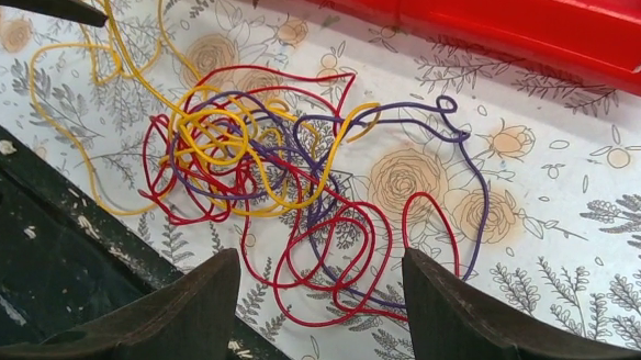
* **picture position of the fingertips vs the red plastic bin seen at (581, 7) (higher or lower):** Lower
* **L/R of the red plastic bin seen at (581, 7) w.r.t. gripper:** Right
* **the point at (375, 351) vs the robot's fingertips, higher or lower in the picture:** Lower
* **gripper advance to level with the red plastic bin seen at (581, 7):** 3.5 inches
